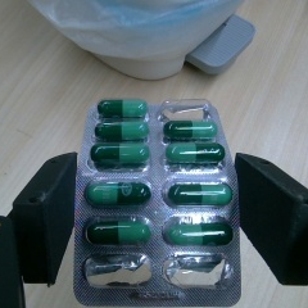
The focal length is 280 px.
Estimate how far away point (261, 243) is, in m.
0.081
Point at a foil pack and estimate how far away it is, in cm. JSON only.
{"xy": [157, 198], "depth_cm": 8.4}
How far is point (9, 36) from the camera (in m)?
0.315
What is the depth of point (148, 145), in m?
0.093
